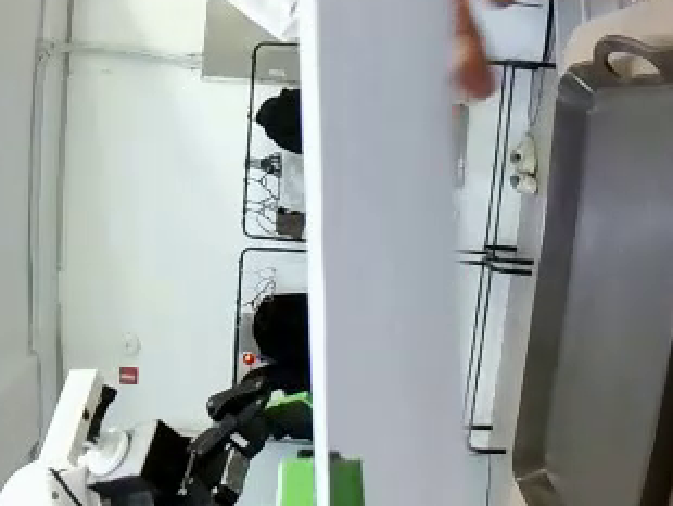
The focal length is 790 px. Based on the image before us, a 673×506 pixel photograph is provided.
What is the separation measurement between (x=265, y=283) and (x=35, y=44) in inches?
74.52

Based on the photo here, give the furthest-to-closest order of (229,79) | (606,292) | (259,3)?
(229,79), (259,3), (606,292)

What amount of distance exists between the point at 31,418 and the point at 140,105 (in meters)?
1.925

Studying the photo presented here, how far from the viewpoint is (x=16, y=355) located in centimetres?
406.0

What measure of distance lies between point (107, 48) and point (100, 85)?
0.724 feet

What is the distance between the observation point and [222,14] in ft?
14.022

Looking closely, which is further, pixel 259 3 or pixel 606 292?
pixel 259 3

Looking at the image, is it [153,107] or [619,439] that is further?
[153,107]

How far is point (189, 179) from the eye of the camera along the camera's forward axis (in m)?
4.457

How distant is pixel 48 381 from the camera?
448.7 cm

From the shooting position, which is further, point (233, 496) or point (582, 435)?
point (582, 435)

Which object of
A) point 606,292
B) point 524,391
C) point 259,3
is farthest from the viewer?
point 259,3

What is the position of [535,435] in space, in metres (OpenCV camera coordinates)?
(0.189, 0.173, 0.719)

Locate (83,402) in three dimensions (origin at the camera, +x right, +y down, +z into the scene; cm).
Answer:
(-18.0, 10.6, 53.4)

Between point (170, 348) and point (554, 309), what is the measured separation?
4.156m

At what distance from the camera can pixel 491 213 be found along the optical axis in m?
4.501

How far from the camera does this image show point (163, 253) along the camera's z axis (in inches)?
178.69

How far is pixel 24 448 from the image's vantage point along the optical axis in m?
4.151

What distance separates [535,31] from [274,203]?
1775 millimetres

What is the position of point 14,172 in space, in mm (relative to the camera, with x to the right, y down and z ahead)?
(-1695, -429, 3894)

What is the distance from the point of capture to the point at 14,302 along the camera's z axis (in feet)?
13.215

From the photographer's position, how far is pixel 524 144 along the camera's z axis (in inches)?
173.21

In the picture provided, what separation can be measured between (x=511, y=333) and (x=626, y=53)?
4277 millimetres
